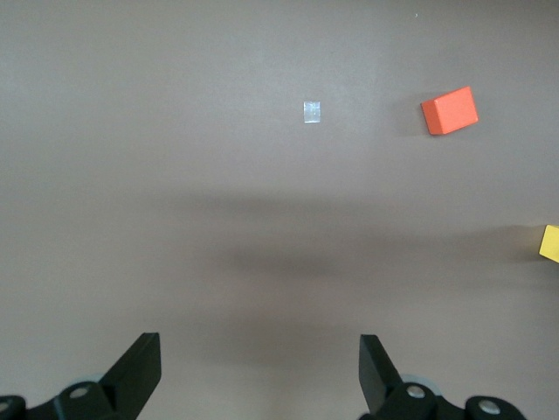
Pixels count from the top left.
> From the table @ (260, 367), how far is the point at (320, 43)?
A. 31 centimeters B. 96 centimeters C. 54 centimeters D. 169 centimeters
C
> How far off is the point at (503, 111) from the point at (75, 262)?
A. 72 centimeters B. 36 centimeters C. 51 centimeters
A
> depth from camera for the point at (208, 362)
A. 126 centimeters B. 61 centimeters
B
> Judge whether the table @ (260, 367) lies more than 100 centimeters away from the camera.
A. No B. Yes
A
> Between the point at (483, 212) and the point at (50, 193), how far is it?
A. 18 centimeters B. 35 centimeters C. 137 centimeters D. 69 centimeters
D
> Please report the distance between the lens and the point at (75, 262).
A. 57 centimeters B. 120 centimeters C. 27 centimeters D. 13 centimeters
A
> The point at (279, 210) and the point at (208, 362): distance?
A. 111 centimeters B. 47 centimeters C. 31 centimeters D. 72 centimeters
C
